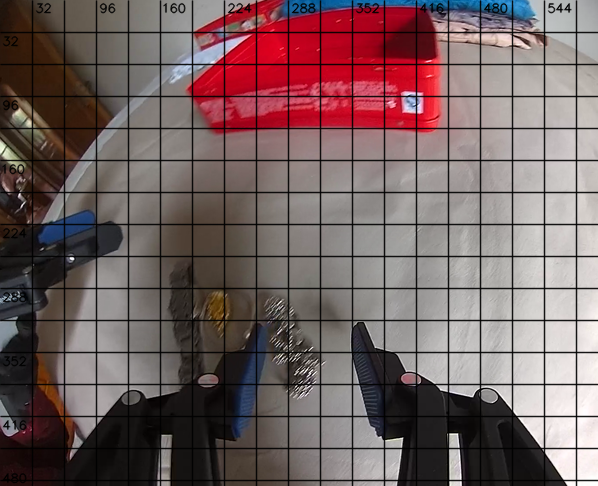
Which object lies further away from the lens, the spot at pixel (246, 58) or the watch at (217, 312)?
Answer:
the spot at pixel (246, 58)
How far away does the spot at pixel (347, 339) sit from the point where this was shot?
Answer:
approx. 13.6 cm
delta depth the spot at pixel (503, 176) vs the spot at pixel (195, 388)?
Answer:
approx. 8.3 cm
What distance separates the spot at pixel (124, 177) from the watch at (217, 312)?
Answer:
approx. 30.3 cm
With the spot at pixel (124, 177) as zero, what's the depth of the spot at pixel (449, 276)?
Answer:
approx. -19.7 cm
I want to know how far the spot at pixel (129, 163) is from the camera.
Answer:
approx. 35.1 cm
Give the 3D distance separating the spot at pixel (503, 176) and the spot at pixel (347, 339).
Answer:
approx. 16.4 cm
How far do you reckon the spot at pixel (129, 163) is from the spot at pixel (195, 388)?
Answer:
approx. 40.7 cm
